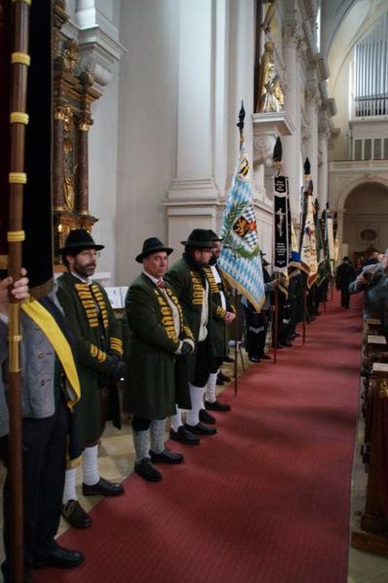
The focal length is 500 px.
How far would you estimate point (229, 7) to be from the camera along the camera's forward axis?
795 centimetres

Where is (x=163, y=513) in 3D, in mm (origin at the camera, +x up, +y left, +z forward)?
(-1289, 178, 2883)

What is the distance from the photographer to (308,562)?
246 centimetres

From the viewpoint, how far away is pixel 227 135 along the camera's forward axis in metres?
7.84

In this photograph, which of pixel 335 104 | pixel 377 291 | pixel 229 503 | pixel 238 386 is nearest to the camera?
pixel 229 503

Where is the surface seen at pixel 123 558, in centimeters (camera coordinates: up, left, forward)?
(-131, 34, 244)

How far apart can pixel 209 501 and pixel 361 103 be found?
26.5m

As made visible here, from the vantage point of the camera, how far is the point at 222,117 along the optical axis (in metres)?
7.52

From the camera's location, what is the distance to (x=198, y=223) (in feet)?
24.2

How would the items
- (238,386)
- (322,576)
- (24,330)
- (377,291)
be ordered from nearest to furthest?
(24,330) < (322,576) < (377,291) < (238,386)

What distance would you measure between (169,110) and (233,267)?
11.3 feet

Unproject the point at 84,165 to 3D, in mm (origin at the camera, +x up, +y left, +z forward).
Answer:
(1430, 1240, 5621)

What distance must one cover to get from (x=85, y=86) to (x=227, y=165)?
9.37ft

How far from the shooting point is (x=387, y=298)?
451 cm

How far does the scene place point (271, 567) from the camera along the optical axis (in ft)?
7.90

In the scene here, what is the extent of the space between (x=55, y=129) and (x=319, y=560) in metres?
4.51

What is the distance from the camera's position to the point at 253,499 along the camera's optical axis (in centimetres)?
310

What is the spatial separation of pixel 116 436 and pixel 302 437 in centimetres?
157

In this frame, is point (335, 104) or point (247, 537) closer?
point (247, 537)

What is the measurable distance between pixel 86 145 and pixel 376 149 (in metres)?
22.8

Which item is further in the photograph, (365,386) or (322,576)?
(365,386)

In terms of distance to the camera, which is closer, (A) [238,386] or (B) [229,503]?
(B) [229,503]

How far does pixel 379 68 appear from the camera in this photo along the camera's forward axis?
25.5 meters
